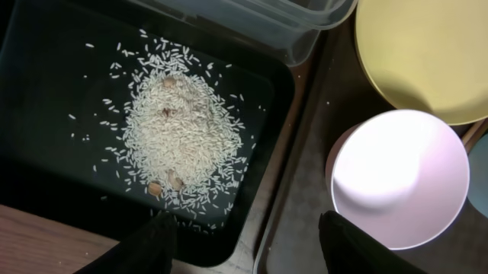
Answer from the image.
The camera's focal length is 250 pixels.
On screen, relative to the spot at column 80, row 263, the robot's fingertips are higher.
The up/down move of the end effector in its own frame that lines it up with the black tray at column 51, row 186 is 7.4 cm down.
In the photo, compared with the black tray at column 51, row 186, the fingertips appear lower.
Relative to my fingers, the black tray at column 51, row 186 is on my left.
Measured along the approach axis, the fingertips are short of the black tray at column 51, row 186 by 11.9 cm.
